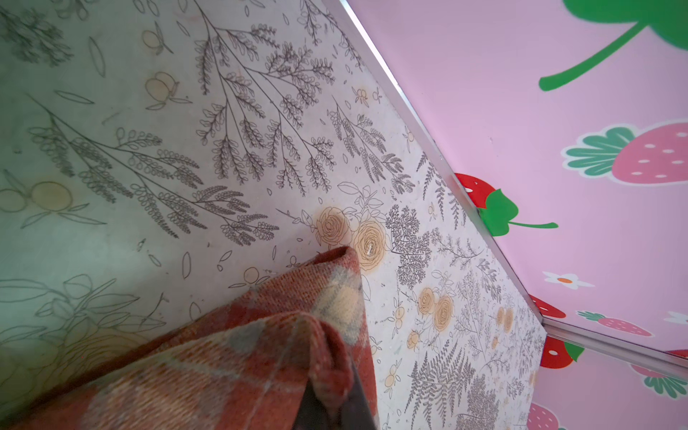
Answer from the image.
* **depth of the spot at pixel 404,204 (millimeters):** 224
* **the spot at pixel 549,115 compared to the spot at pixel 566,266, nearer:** spot at pixel 549,115
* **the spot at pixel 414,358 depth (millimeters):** 251
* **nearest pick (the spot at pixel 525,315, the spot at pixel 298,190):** spot at pixel 298,190
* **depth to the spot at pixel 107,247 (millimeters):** 107
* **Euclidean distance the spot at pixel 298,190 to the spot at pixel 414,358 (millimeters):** 207
